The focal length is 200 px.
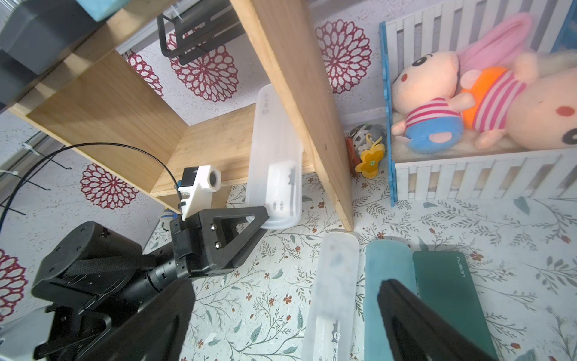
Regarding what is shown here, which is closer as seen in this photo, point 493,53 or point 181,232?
point 181,232

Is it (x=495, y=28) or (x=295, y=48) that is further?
(x=495, y=28)

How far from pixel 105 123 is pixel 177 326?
44.0 centimetres

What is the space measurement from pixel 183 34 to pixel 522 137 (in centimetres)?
65.7

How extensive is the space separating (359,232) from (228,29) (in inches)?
18.01

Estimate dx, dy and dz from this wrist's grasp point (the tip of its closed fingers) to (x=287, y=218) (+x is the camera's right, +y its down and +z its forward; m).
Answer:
(0.001, -0.001, 0.162)

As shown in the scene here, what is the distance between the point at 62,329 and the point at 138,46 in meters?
0.64

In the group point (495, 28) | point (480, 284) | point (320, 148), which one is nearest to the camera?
point (320, 148)

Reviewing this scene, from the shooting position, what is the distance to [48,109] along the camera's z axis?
315 millimetres

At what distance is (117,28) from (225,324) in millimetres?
482

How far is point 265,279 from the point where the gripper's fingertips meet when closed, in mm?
385

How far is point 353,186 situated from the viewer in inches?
18.77

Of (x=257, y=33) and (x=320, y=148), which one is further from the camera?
(x=320, y=148)

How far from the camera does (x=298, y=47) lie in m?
0.23

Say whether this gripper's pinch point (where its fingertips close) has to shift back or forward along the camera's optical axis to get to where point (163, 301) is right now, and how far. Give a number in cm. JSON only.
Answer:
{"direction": "back", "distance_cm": 1.7}

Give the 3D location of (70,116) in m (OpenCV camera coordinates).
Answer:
(-0.360, -0.094, 0.336)

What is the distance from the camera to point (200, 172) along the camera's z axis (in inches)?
11.46

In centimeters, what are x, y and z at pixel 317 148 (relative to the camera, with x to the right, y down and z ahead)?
(4.1, -3.3, 25.7)

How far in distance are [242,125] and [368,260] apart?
0.35m

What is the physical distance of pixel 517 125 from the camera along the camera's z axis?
291 mm

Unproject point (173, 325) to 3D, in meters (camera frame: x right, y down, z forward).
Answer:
(-0.047, 0.058, 0.085)

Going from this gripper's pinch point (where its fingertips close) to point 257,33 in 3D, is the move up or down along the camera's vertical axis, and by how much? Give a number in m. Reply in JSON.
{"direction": "up", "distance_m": 0.155}

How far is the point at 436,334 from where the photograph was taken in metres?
0.07

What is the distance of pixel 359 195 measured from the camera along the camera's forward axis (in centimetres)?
45.8

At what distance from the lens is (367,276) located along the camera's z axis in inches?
14.31

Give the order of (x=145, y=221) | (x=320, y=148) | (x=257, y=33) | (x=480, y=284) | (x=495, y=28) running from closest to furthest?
(x=257, y=33) → (x=320, y=148) → (x=480, y=284) → (x=495, y=28) → (x=145, y=221)

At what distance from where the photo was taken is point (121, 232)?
0.72m
